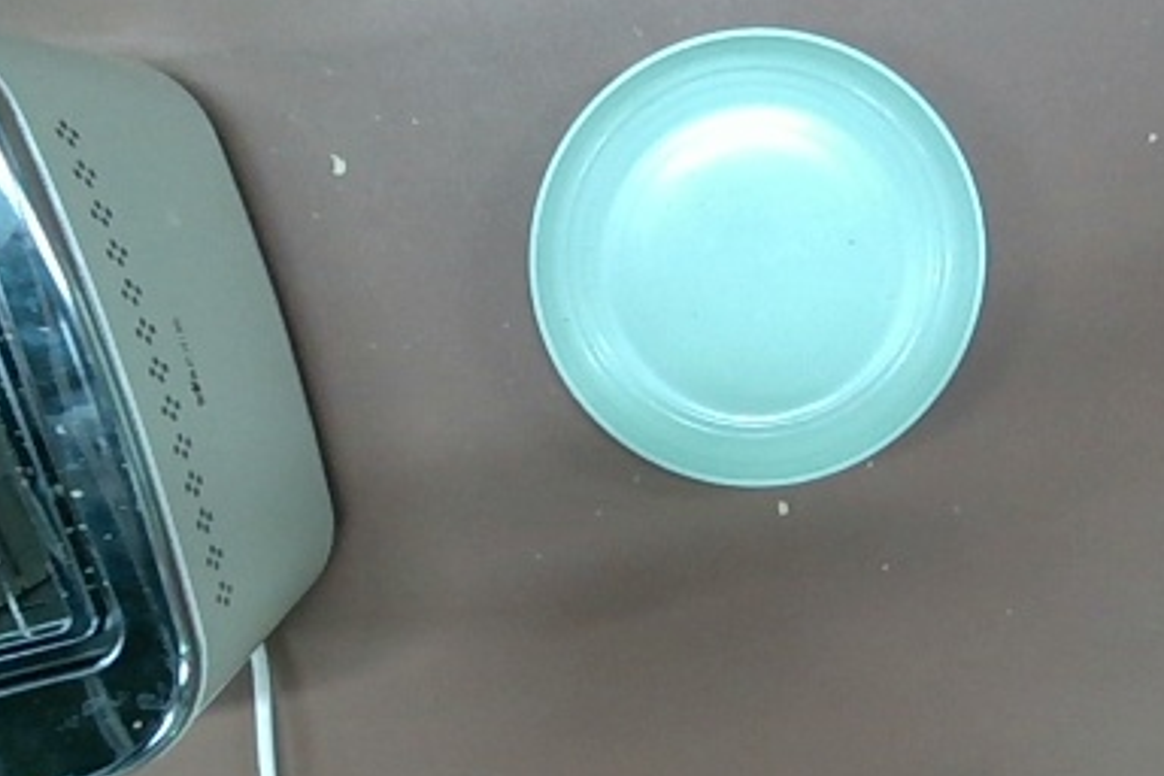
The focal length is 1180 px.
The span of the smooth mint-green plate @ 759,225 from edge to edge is 20 cm.
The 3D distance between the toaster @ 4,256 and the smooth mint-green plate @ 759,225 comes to 29 cm.
